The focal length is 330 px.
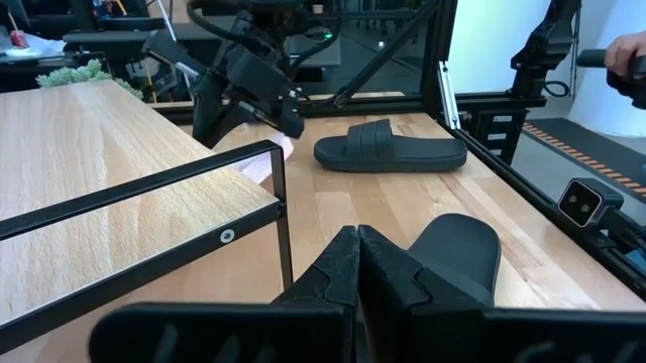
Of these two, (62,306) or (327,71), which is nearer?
(62,306)

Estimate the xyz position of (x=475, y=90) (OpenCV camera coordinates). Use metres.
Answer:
(0.367, -0.232, 0.795)

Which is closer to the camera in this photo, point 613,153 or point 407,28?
point 407,28

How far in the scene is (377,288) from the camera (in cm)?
7.6

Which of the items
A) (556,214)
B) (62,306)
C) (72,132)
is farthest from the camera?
(556,214)

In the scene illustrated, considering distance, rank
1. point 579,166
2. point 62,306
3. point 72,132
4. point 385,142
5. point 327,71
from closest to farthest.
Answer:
point 62,306
point 72,132
point 385,142
point 327,71
point 579,166

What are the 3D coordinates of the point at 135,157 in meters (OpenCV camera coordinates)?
(-0.137, -0.020, 0.234)

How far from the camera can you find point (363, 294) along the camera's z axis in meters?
0.089

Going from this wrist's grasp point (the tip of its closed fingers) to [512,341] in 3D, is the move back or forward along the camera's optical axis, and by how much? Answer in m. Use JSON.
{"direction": "back", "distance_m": 0.075}

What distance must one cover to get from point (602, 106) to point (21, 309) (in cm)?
389.8

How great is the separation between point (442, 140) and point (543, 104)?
16.95 inches

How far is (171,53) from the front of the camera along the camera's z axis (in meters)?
0.309

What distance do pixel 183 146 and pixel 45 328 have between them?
0.497 ft

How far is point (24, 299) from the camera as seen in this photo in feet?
0.408

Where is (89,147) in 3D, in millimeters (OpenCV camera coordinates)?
(-183, -29, 250)

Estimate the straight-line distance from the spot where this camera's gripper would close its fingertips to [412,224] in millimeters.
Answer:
303

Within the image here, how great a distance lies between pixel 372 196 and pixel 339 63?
2.134ft

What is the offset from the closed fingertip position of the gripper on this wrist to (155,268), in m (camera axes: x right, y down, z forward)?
(-0.086, 0.018, 0.035)

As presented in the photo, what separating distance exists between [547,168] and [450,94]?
2.309 metres

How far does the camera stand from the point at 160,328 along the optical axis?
0.115ft

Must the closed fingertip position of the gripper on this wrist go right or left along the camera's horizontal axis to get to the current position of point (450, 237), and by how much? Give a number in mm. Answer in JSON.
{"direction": "right", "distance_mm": 116}

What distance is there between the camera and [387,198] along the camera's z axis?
17.55 inches

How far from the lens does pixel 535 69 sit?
0.732 meters

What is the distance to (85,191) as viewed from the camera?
0.194 meters

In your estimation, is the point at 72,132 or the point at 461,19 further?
the point at 461,19

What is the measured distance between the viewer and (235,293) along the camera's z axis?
1.018 feet

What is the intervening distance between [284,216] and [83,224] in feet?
0.335
